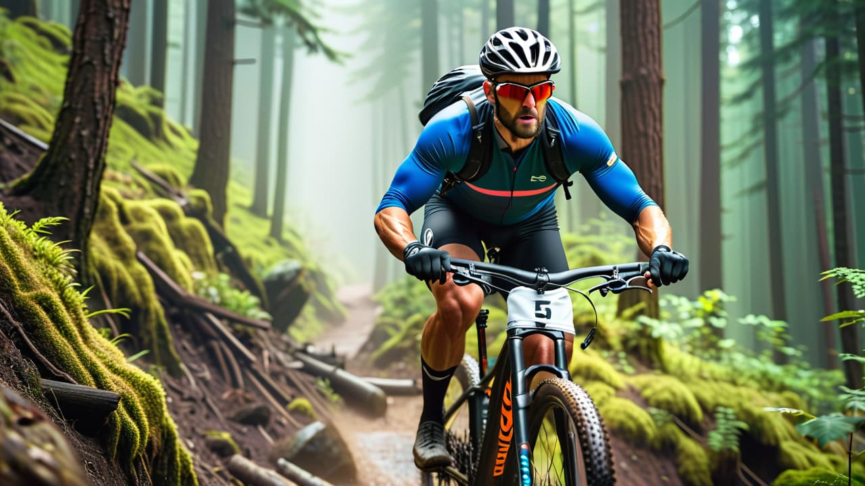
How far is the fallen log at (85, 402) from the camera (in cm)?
276.0
